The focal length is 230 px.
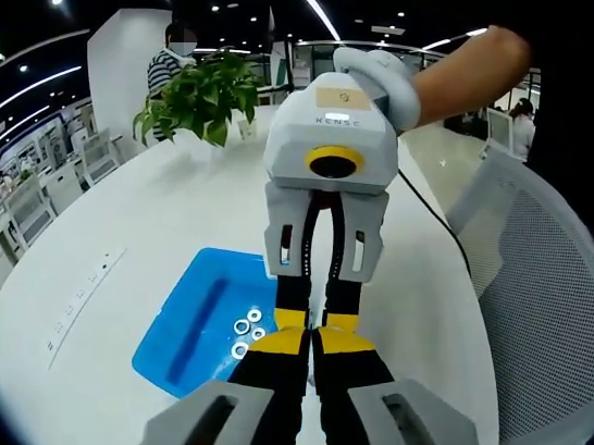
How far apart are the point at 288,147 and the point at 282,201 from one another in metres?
0.057

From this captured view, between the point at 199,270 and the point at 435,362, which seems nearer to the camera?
the point at 435,362

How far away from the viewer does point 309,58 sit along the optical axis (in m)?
4.981

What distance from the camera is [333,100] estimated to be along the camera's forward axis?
0.093 metres

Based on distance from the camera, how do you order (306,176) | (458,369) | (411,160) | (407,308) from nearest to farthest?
1. (306,176)
2. (458,369)
3. (407,308)
4. (411,160)

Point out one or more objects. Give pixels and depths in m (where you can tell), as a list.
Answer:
- mesh chair (555, 299)
- container (190, 326): 0.221 m

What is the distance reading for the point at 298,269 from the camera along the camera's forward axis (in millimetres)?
148

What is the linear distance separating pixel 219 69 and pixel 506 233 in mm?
756

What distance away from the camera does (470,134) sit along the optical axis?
12.093 feet

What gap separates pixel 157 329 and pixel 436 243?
0.385 meters

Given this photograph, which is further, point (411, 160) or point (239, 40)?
point (239, 40)

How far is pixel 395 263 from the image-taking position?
0.941ft

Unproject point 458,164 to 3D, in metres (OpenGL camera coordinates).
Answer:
(2.231, 0.813, -2.550)

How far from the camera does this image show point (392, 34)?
3.851m

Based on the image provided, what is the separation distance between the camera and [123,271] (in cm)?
30.0

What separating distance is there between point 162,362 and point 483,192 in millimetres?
504

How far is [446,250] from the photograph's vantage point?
0.294 metres

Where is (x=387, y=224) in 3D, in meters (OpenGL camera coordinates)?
(0.149, -0.003, -0.357)
